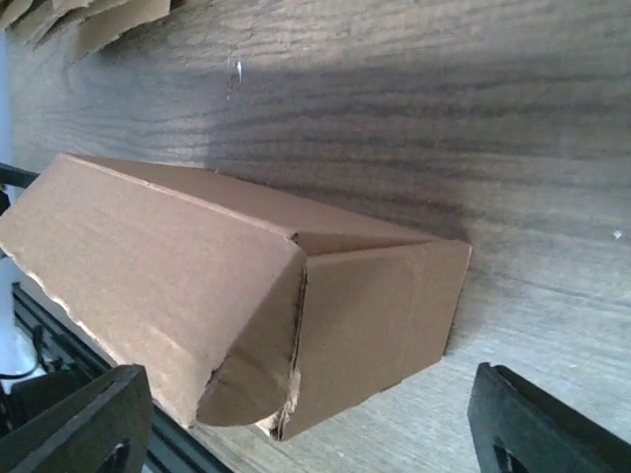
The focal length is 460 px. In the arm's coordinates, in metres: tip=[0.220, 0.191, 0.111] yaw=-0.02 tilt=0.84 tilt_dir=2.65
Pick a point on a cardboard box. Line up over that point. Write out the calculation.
Cardboard box: at (271, 308)
Where the gripper would land: (506, 302)
Offset right in the image ≈ -0.017 m
Offset up in the image ≈ 0.014 m
Image right, in the arm's axes = (cos(yaw), sin(yaw)) = (cos(-0.02), sin(-0.02)) = (1.000, -0.020)
Image up, in the arm's axes = (-sin(yaw), cos(yaw)) = (0.020, 1.000)
Move = offset right * image right + offset up * image up = -0.017 * (1.000, -0.020) + 0.014 * (0.020, 1.000) = (-0.017, 0.014) m
Goal = tip + move = (0.220, 0.191) + (-0.017, 0.014) = (0.203, 0.205) m
Distance to move = sqrt((-0.017)^2 + 0.014^2) = 0.022 m
Lined up before the move (within 0.02 m)? 0.022 >= 0.02, so no
